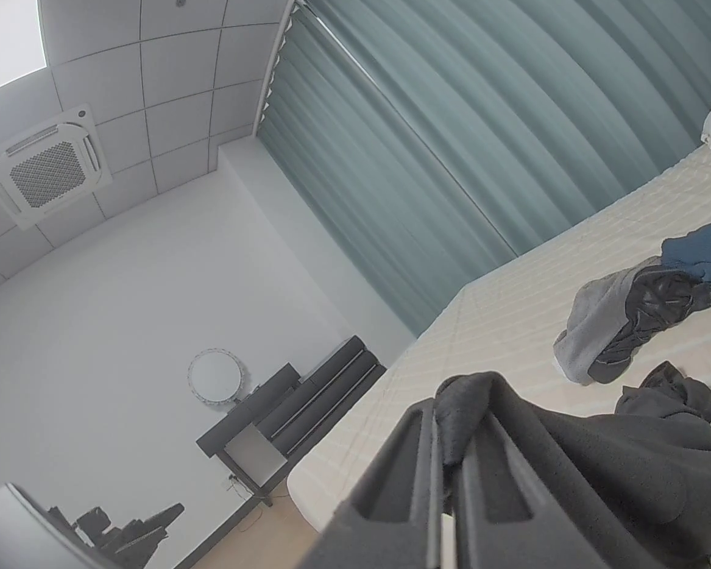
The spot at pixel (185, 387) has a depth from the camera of 2740 millimeters.
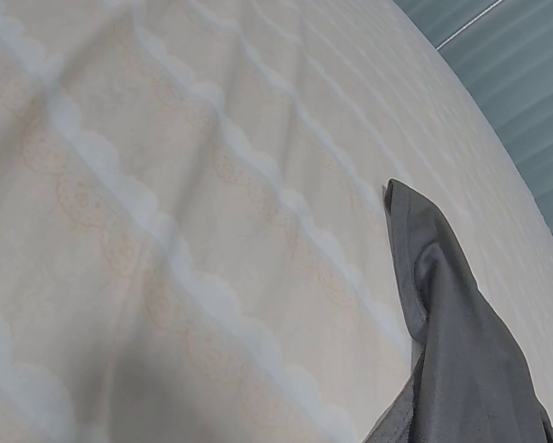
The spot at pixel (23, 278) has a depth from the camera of 92 millimeters.
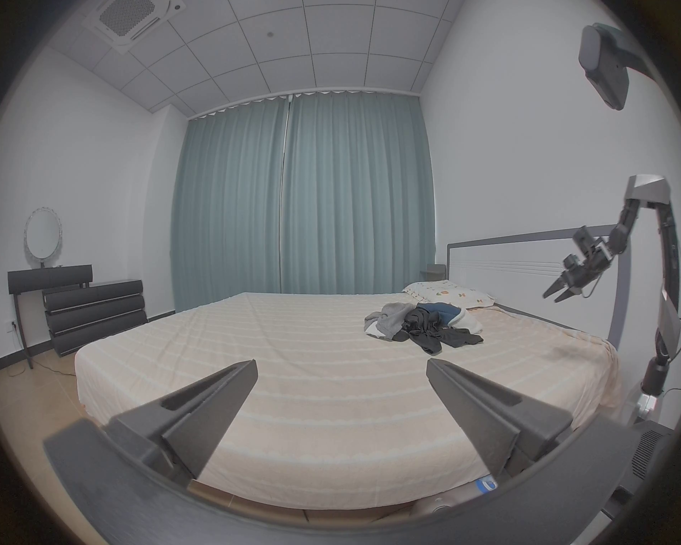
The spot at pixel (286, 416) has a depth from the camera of 308 millimeters.
